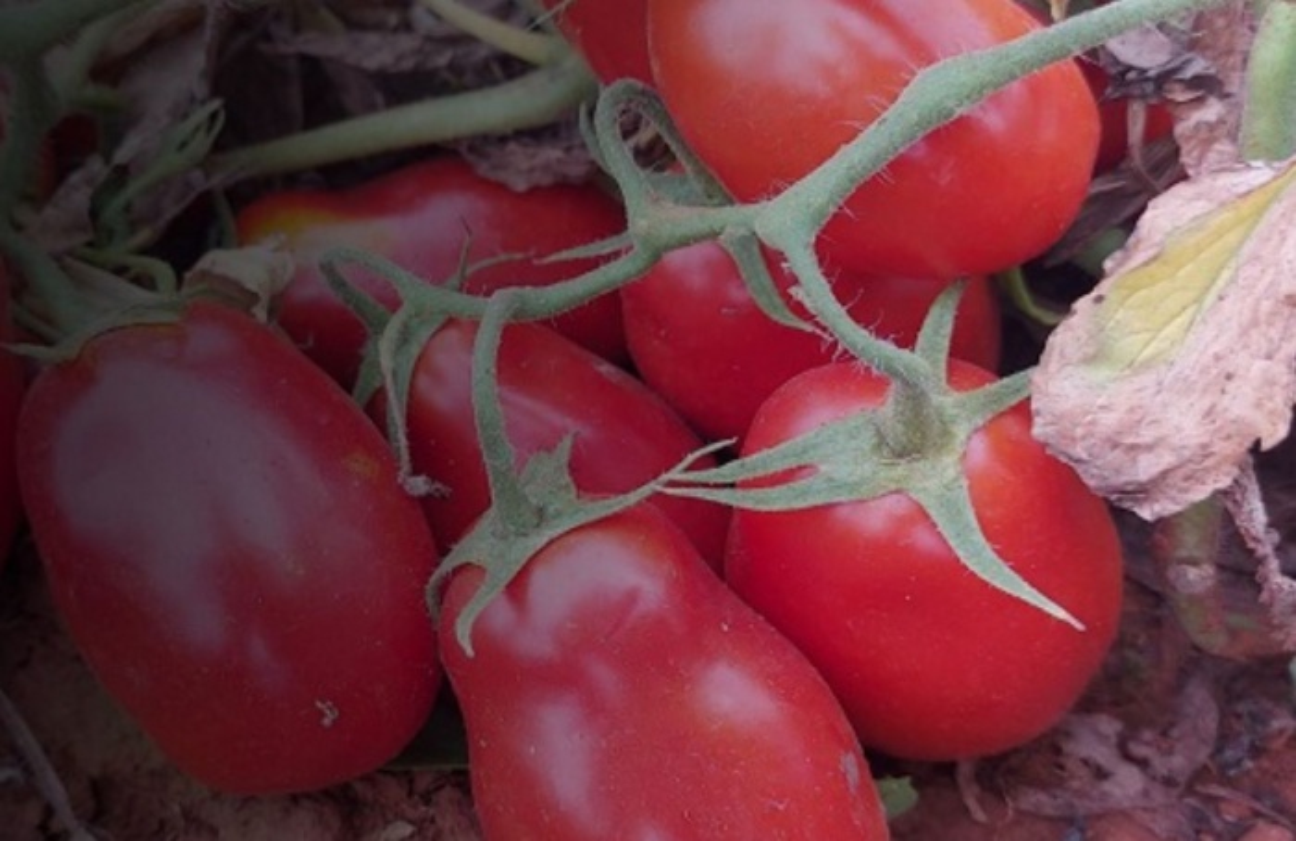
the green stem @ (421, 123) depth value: 44.1 cm
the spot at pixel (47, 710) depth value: 41.7 cm
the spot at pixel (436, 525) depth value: 40.2 cm
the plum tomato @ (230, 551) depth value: 37.8 cm
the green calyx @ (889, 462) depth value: 36.3 cm
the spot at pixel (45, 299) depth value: 40.9 cm
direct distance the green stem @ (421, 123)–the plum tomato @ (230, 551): 9.0 cm
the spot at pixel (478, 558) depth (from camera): 36.7 cm
